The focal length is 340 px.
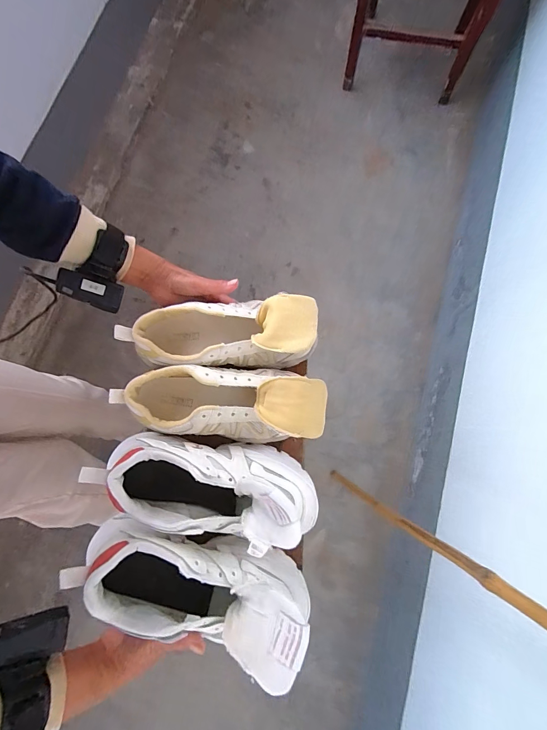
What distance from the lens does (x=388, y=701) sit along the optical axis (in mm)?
791

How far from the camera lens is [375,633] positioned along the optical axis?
2.782ft

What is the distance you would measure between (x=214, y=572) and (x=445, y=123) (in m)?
1.578

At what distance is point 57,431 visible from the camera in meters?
0.569

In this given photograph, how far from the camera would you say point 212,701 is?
0.848 metres

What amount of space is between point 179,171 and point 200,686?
1.534 meters

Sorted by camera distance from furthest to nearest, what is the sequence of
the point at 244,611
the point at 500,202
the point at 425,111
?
1. the point at 500,202
2. the point at 425,111
3. the point at 244,611

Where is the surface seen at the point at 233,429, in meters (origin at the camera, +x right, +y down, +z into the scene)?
(-0.048, 0.078, 0.410)

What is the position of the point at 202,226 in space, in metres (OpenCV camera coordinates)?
(-0.239, -0.468, 1.139)

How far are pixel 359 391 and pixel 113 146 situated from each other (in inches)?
45.00

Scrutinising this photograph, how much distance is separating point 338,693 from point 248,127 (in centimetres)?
171.1

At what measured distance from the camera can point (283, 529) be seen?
0.311 metres

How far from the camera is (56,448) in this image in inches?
21.95

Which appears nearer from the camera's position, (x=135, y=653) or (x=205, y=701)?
(x=135, y=653)

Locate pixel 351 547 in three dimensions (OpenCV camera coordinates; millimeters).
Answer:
(210, 489, 903)

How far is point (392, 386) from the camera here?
1026mm

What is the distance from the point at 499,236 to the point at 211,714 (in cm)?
188.2

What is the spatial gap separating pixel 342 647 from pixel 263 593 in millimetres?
762

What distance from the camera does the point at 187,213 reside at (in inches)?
45.26

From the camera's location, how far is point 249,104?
3.924 ft

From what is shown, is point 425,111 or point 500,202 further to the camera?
point 500,202

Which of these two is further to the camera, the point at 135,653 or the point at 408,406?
the point at 408,406

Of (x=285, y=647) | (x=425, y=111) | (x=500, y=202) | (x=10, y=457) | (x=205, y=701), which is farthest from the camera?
(x=500, y=202)
